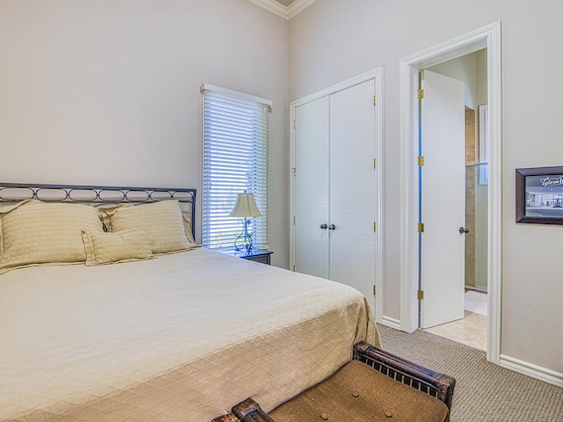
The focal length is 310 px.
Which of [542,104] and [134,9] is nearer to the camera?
[542,104]

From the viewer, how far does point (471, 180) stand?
13.9 ft

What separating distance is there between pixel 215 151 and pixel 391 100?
185cm

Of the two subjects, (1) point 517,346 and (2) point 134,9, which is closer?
(1) point 517,346

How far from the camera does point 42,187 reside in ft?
7.76

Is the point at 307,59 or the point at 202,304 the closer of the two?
the point at 202,304

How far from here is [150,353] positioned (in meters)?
0.88

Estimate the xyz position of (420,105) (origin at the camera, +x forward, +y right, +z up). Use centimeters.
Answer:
(281, 128, 97)

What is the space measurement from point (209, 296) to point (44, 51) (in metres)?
2.46

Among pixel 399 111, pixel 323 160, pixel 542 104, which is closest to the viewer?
pixel 542 104

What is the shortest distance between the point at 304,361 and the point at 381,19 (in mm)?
3052

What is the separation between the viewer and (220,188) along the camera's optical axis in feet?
11.1

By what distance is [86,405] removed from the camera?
0.72 metres

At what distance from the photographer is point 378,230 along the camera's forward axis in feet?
9.61

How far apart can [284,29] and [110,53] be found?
2224 millimetres

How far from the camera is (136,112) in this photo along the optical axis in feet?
9.24

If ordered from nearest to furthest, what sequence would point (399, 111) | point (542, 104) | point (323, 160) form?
point (542, 104), point (399, 111), point (323, 160)

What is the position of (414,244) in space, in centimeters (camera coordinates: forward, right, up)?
(275, 119, -30)

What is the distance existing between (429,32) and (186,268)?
268cm

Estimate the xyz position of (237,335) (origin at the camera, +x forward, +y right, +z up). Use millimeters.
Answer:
(1022, -145, -417)

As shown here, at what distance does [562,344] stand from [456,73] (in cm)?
310

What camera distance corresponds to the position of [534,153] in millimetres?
1985

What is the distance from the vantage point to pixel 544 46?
194 cm
